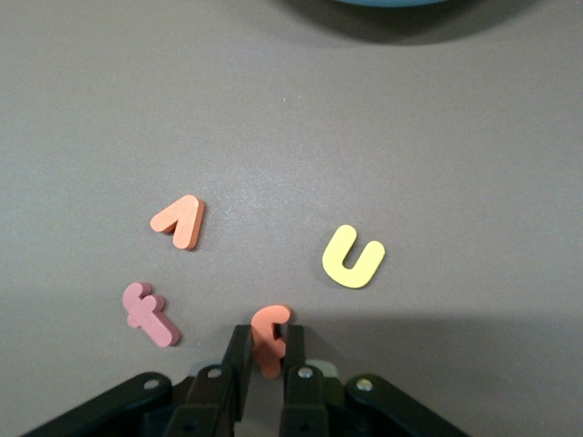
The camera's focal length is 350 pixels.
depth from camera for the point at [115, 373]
17.0 cm
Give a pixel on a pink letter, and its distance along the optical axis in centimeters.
[151, 313], 16.4 cm
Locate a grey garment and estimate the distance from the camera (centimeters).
I can't answer that: there isn't a grey garment in the photo.
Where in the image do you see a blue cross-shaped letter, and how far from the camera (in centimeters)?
I don't see a blue cross-shaped letter.
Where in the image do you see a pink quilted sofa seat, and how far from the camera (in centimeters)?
I can't spot any pink quilted sofa seat.
